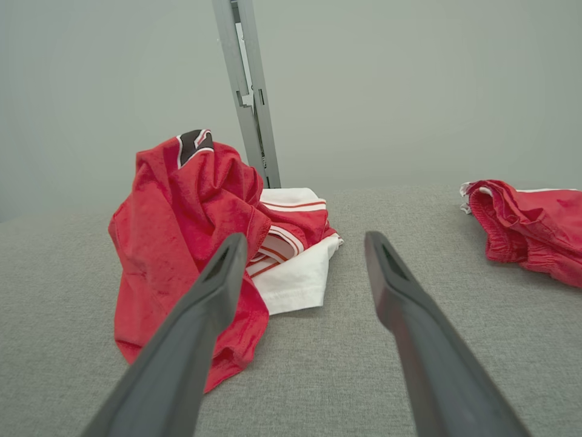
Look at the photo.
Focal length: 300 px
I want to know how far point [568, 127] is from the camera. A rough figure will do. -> 0.65 meters
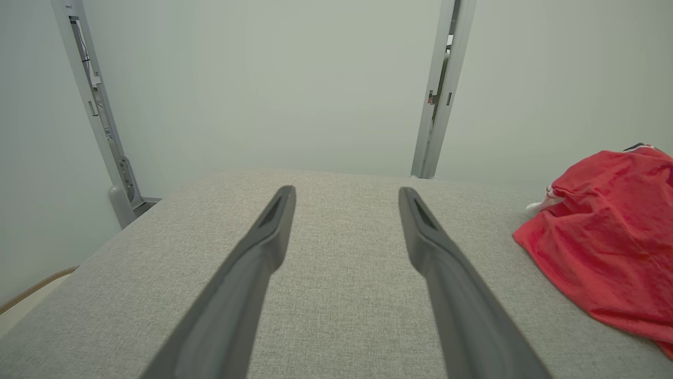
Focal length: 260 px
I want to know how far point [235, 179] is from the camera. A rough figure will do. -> 0.47 meters
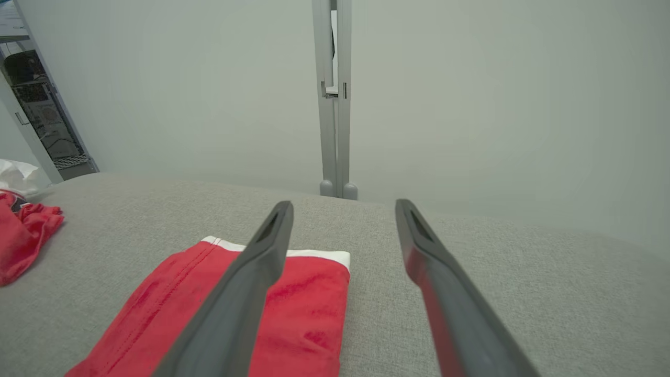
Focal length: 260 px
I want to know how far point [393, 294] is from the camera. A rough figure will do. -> 0.25 meters
